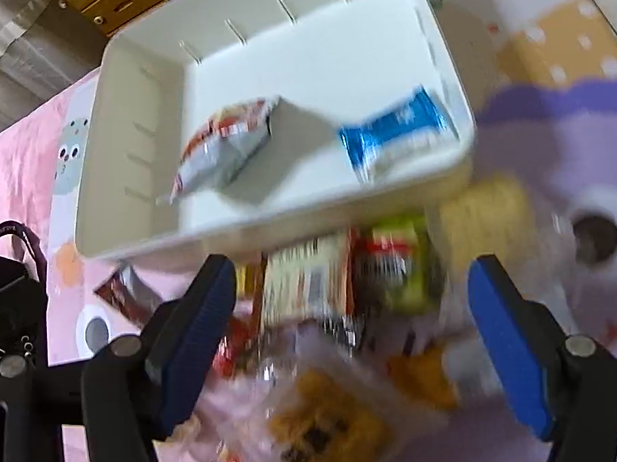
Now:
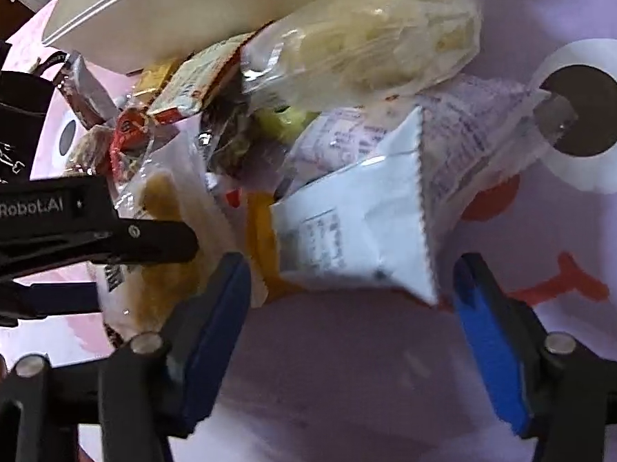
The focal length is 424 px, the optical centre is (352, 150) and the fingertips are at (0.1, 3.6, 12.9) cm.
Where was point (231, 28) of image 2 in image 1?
[313, 234]
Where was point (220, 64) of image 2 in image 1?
[338, 273]
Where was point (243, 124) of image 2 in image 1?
[372, 311]
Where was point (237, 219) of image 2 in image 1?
[395, 380]
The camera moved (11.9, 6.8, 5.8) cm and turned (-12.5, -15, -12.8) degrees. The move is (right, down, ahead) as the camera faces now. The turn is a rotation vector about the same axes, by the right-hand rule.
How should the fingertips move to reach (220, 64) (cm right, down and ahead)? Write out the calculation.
Same point in image 1: (338, 273)
Lens distortion: small
Without the rotation = (338, 273) rotated by (12.5, 15, 12.8) degrees = (432, 185)
Shift in x = 432 - 220 = 212 px
Pixels from centre = 432 - 352 = 80 px
Depth = (focal length × move right - pixels from centre × move ahead) / shift = (424 × 11.9 - 80 × 5.8) / 212 = (5045.6 - 464) / 212 = 4581.6 / 212 = 21.6 cm
Right of the camera ≈ -7.1 cm
Down from the camera ≈ -4.6 cm
Offset = (right, down, depth) - fingertips = (-7.1, -4.6, 21.6) - (0.1, 3.6, 12.9) = (-7.2, -8.2, 8.7) cm
Would the fingertips close on that exact spot? no
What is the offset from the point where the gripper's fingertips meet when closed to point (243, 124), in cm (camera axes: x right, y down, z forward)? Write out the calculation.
Same point in image 1: (372, 311)
Lens distortion: small
Without the rotation = (372, 311) rotated by (12.5, 15, 12.8) degrees = (456, 229)
Shift in x = 456 - 243 = 213 px
Pixels from centre = 456 - 352 = 104 px
Depth = (focal length × move right - pixels from centre × move ahead) / shift = (424 × 11.9 - 104 × 5.8) / 213 = (5045.6 - 603.2) / 213 = 4442.4 / 213 = 20.9 cm
Right of the camera = (x - centre x) × depth / focal length = (243 - 352) × 20.9 / 424 = -5.4 cm
Down from the camera = (y - centre y) × depth / focal length = (124 - 150) × 20.9 / 424 = -1.3 cm
Offset = (right, down, depth) - fingertips = (-5.4, -1.3, 20.9) - (0.1, 3.6, 12.9) = (-5.5, -4.9, 8.0) cm
Would the fingertips close on that exact spot? no
